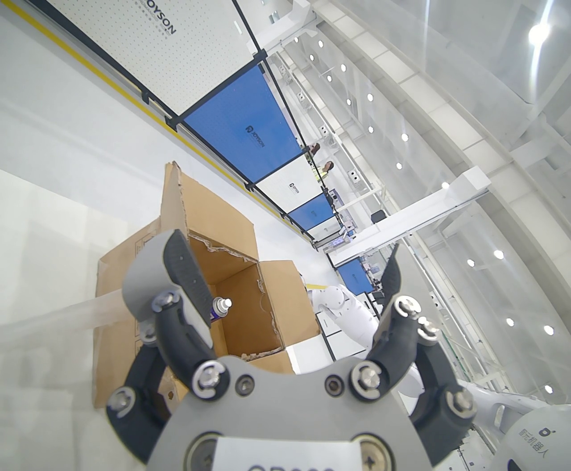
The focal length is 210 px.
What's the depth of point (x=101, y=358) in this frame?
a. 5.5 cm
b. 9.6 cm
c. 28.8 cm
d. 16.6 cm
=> c
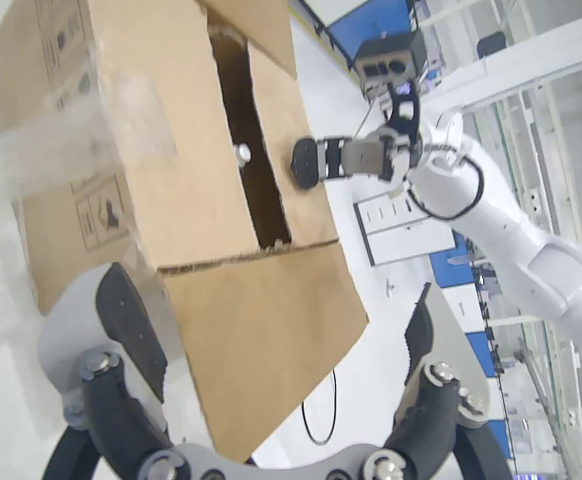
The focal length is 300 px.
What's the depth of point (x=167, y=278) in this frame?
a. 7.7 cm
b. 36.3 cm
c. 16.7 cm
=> c
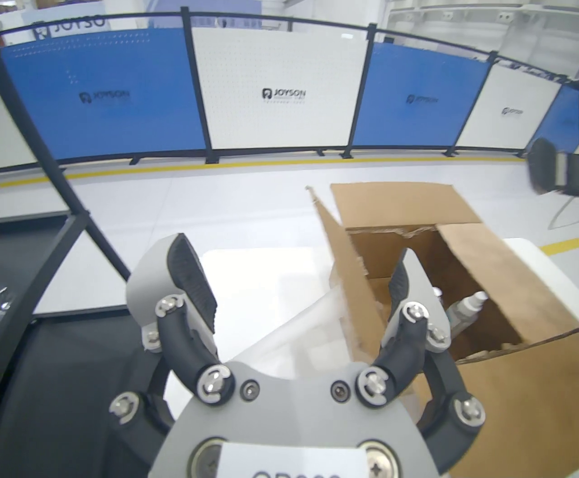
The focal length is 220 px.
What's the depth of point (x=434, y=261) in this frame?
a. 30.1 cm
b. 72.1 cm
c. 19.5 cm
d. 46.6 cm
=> d
